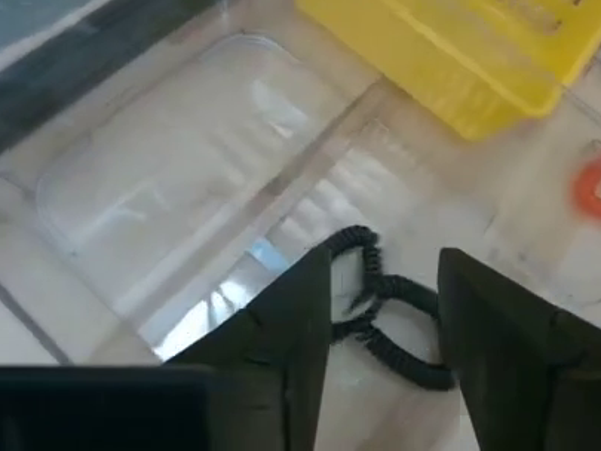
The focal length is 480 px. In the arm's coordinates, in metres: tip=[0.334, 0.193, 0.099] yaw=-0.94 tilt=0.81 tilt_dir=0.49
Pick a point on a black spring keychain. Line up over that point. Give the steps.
Black spring keychain: pixel (377, 306)
Going straight down, the gripper lands at: (334, 342)
Gap right in the image ≈ 0.018 m
Gap up in the image ≈ 0.014 m
Image right, in the arm's axes = (cos(yaw), sin(yaw)) = (cos(-0.94), sin(-0.94)) = (0.590, -0.808)
Image up, in the arm's axes = (-sin(yaw), cos(yaw)) = (0.808, 0.590)
Move = gap right × image right + gap up × image up = 0.018 × (0.590, -0.808) + 0.014 × (0.808, 0.590) = (0.022, -0.006) m
New position = tip + move = (0.334, 0.193) + (0.022, -0.006) = (0.356, 0.187) m
Distance to move = √(0.022² + (-0.006)²) = 0.023 m
Lined up before moving (within 0.02 m)? 0.023 ≥ 0.02, so no
